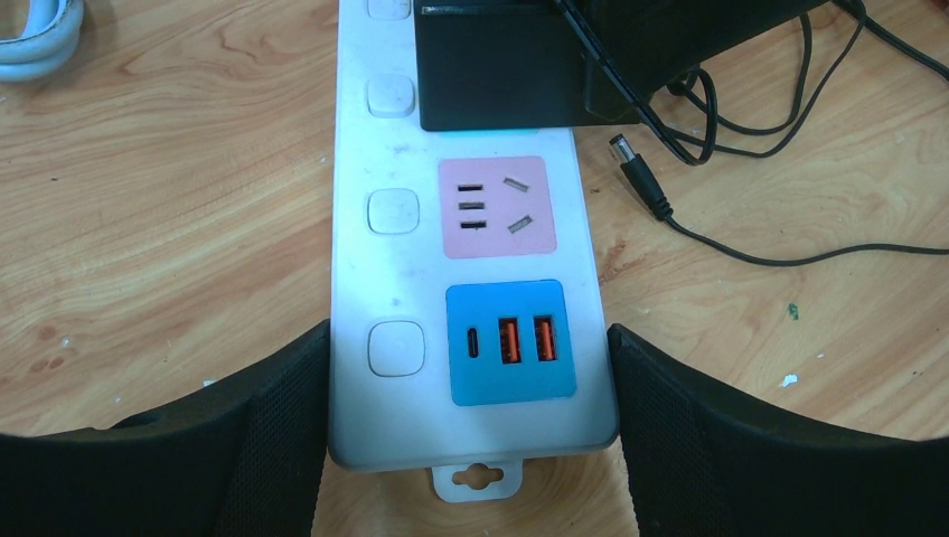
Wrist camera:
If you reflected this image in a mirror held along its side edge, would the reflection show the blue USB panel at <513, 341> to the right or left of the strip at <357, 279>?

left

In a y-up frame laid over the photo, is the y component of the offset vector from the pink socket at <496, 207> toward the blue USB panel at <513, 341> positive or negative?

negative

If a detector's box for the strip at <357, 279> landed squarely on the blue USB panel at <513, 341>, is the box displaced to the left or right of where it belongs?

right

